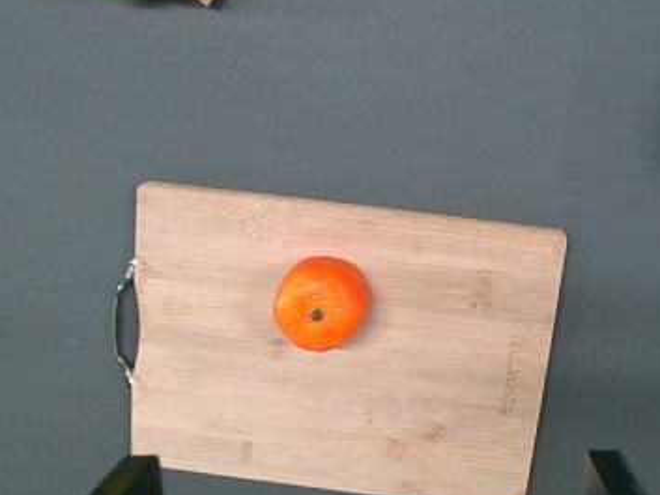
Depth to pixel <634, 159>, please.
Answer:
52.0 cm.
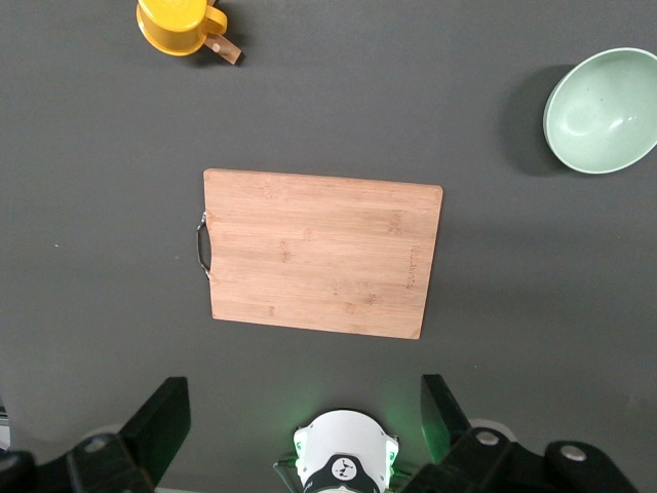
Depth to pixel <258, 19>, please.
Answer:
49.0 cm.
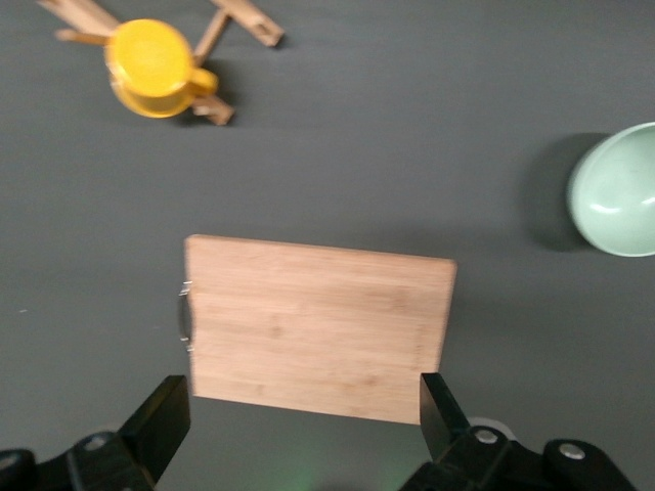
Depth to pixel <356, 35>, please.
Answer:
41.9 cm.
